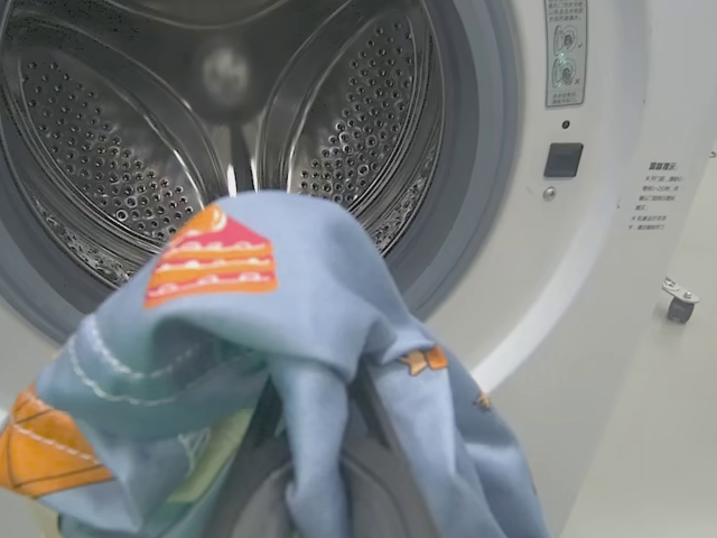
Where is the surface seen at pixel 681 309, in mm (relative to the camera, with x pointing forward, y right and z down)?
(1107, 610, 78)

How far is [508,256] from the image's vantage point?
0.381 m

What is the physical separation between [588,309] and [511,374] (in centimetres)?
6.9

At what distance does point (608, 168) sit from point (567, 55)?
77mm

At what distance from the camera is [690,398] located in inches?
34.43

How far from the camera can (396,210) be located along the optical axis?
37.5cm

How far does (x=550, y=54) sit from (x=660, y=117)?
8.1cm

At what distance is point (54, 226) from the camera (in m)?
0.318

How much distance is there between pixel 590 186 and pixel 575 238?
3.5cm

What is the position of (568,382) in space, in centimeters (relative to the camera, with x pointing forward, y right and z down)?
(42.8, 15.4, 8.4)

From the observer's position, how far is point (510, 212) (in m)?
0.366

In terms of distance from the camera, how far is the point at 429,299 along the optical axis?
38.5cm

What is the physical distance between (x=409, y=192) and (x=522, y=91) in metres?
0.089

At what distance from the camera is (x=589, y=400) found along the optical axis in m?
0.444

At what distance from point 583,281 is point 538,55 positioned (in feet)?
0.502

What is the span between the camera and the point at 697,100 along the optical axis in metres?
0.342

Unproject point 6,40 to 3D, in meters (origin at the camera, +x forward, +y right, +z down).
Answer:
(0.270, -0.183, -0.119)

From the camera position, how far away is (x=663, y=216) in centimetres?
37.7
